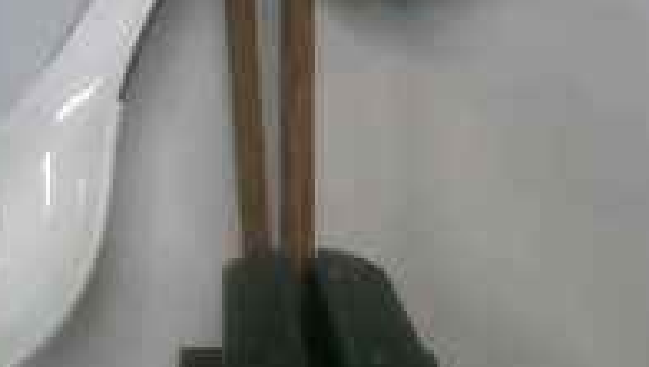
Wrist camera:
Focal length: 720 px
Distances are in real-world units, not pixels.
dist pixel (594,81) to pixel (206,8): 0.08 meters
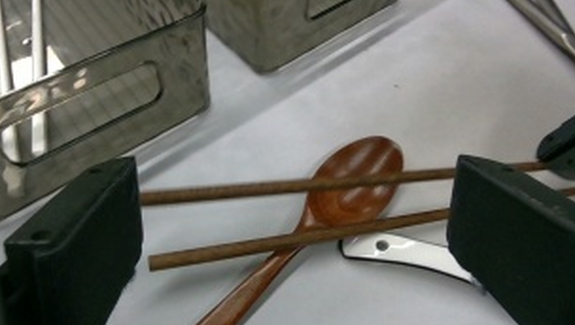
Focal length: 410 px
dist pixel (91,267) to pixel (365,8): 0.29 meters
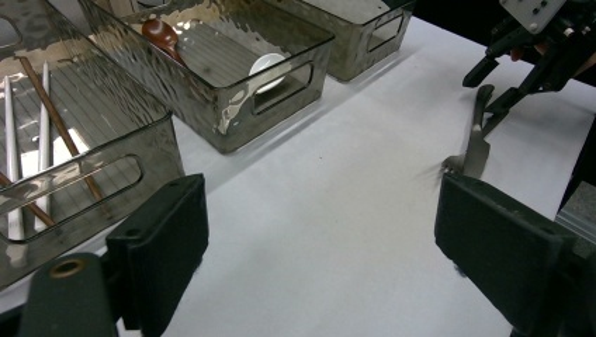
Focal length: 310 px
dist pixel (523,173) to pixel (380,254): 0.20 meters
